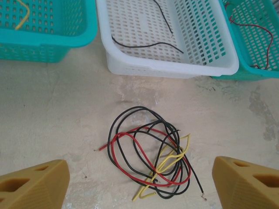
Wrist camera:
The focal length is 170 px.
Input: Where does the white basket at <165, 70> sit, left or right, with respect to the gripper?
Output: Right, I think.
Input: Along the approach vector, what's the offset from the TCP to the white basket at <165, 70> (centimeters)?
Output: About 16.9 cm.
